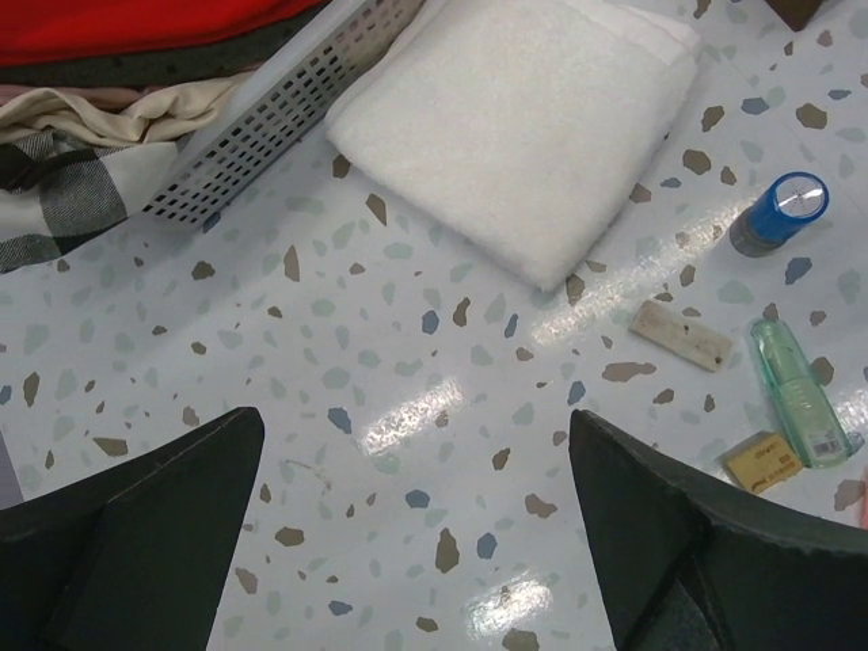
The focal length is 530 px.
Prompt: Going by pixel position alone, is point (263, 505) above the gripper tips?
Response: No.

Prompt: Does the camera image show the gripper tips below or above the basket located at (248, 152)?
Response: In the camera image, the gripper tips are below the basket located at (248, 152).

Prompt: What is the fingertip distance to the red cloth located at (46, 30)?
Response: approx 24 centimeters

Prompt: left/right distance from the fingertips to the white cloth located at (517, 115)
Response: 6 centimeters to the right or so.

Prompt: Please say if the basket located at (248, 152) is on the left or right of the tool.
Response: Pretty sure it's left.

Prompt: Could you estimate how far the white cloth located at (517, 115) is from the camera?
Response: Depth: 33 centimeters.

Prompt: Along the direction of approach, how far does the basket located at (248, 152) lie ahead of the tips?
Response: Still 24 centimeters.

